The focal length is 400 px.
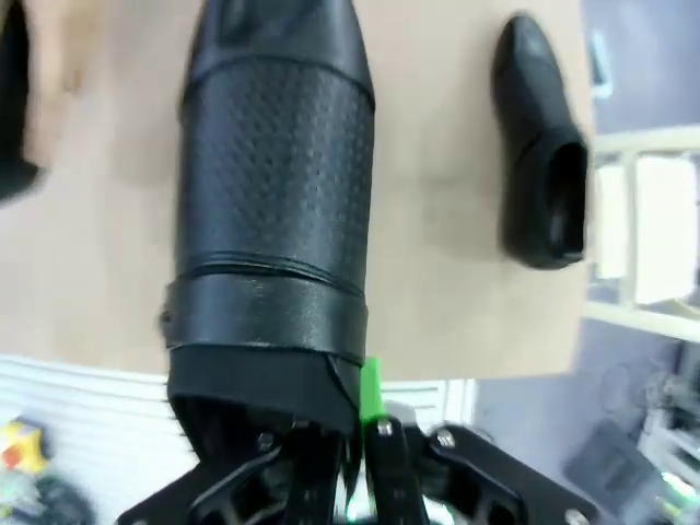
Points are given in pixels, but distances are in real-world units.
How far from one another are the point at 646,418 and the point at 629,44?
5.982ft

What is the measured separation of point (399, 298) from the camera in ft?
1.315

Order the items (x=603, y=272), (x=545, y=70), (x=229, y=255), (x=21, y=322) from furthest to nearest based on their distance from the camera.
1. (x=603, y=272)
2. (x=21, y=322)
3. (x=545, y=70)
4. (x=229, y=255)

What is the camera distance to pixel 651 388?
4.948 feet

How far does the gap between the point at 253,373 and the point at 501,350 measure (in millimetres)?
385

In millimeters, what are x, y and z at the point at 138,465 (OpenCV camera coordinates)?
(-358, 329, 555)

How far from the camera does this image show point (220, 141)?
110mm

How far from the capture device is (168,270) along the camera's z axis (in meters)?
0.375

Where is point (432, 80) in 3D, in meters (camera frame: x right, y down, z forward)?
(0.084, -0.193, 0.364)

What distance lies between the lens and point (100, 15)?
1.036 feet

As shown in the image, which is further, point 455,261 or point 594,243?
point 594,243

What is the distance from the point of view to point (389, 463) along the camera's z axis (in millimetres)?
90

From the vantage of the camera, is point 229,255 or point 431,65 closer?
point 229,255

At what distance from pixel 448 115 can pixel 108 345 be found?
438mm

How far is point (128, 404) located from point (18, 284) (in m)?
0.266

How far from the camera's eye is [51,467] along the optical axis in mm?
542

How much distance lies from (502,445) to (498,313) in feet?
4.388

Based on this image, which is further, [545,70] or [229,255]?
[545,70]

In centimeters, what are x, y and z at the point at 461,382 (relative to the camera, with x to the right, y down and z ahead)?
(16.9, 16.8, 57.3)

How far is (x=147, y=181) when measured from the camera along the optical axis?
14.07 inches

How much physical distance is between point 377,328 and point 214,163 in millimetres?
316

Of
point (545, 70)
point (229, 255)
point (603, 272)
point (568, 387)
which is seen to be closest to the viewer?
point (229, 255)

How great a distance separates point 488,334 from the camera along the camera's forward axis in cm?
41.8
